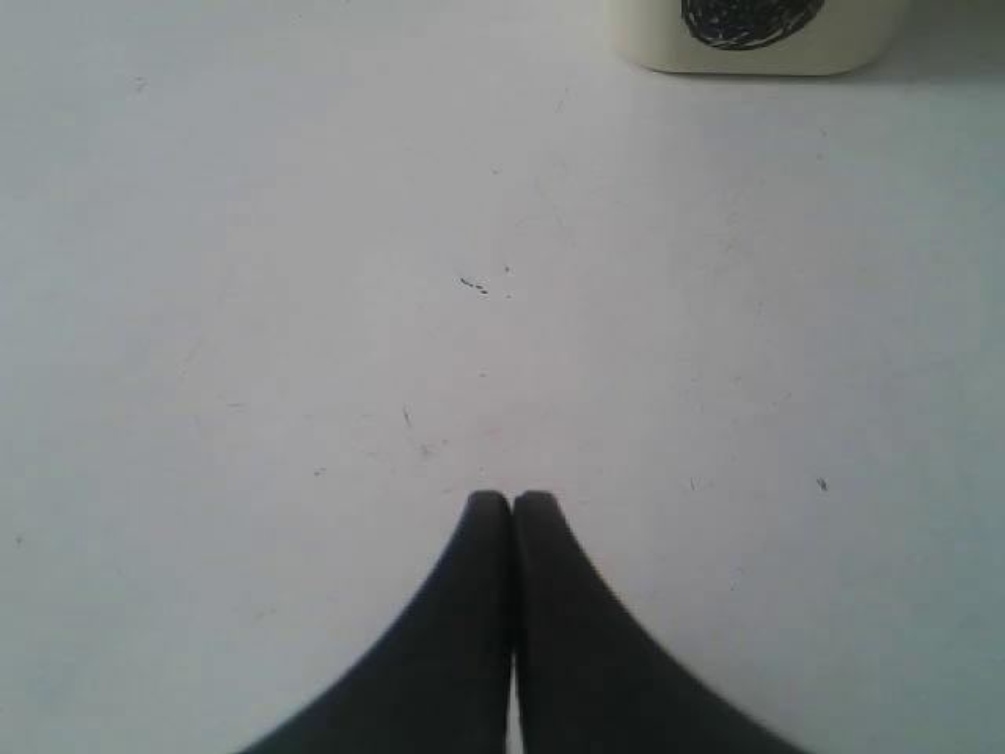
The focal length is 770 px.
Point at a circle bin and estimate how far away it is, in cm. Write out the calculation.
Position in the image: (754, 40)
Opposite edges: (614, 37), (892, 37)
Apparent size = 892 - 614 = 278 px
True size ≈ 13.9 cm
Depth = focal length * true size / apparent size = 770 * 13.9 / 278 = 38.5 cm
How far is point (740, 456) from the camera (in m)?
0.26
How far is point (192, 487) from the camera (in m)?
0.26
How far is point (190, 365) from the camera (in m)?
0.30
